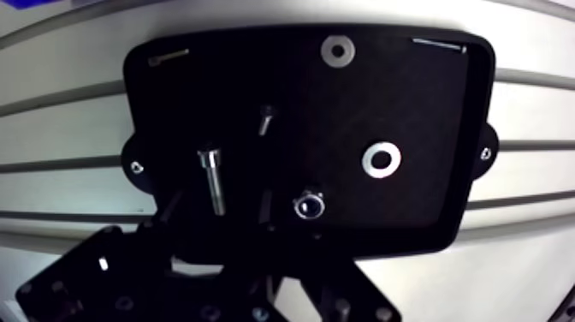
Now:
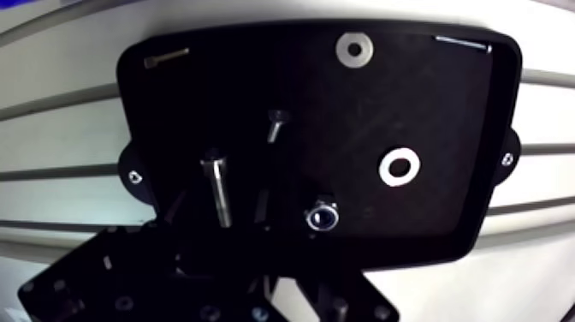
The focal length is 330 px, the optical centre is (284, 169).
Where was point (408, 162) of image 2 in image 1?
[389, 155]
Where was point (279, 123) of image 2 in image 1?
[269, 118]
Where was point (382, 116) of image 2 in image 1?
[364, 111]
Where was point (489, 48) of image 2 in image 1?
[463, 49]
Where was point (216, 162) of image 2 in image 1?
[211, 152]
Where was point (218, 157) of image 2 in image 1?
[213, 147]
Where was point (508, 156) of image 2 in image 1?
[486, 151]
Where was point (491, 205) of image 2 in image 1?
[472, 199]
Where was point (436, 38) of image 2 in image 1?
[413, 40]
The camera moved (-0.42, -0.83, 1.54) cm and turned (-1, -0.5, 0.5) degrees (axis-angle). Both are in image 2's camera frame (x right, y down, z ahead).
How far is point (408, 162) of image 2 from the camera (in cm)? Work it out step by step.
Same point in image 1: (389, 155)
Lens distortion: too large to triangulate
Estimated depth: about 17.4 cm
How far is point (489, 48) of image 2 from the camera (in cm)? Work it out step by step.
Same point in image 1: (463, 49)
Lens distortion: too large to triangulate
Estimated depth: about 13.3 cm
